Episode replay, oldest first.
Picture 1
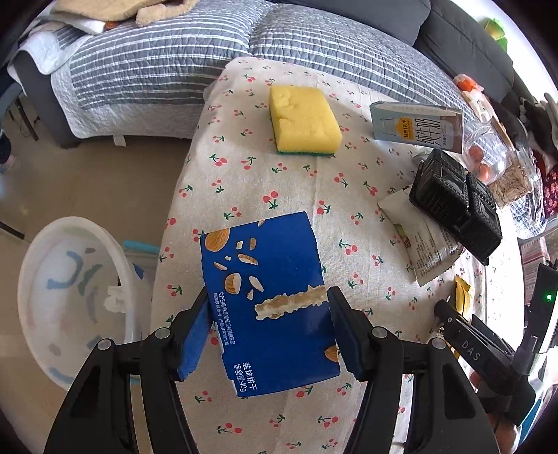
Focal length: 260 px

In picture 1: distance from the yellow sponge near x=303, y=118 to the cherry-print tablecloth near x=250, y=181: 8.0 cm.
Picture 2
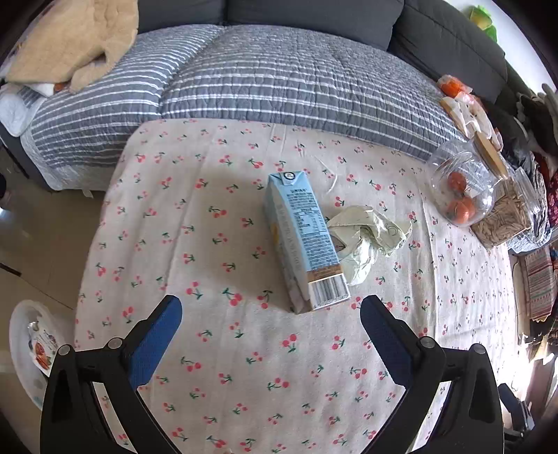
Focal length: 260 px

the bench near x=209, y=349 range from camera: 16.7 cm.
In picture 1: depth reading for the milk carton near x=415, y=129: 18.5 cm.
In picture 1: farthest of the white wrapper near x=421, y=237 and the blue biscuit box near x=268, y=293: The white wrapper.
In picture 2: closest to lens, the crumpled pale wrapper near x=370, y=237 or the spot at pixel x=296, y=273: The spot at pixel x=296, y=273.
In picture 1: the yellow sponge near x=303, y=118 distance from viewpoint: 18.3 cm.
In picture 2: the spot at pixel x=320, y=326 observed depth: 18.6 cm.
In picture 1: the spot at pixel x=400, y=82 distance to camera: 28.1 cm.
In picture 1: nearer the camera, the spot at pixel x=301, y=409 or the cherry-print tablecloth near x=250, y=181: The spot at pixel x=301, y=409.
